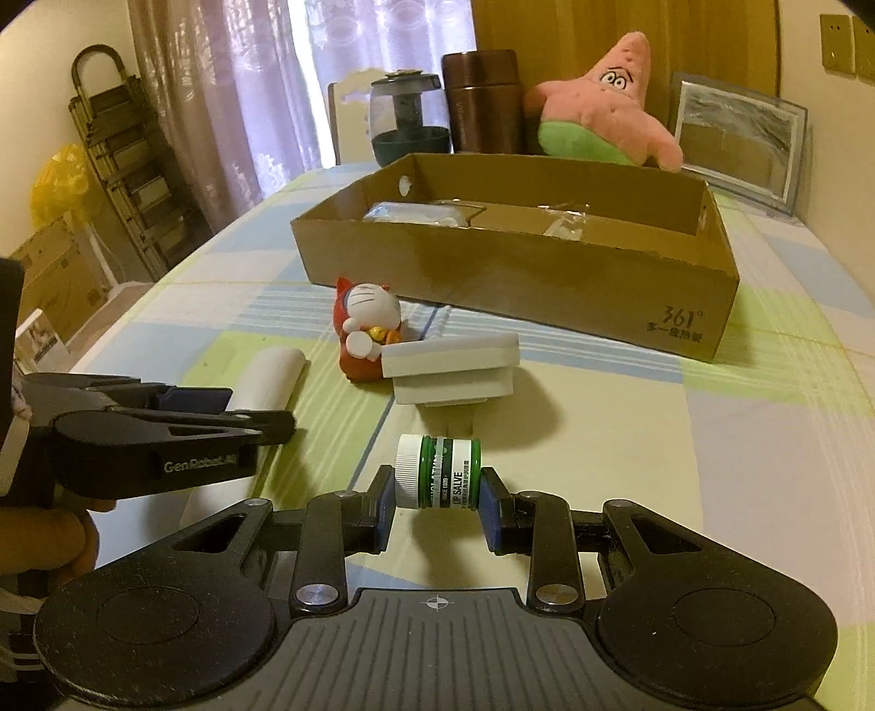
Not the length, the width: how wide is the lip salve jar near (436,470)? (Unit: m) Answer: Around 0.027 m, I'd say.
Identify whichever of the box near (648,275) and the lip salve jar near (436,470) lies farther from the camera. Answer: The box is further away.
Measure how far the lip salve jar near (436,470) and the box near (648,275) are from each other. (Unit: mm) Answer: My estimate is 168 mm.
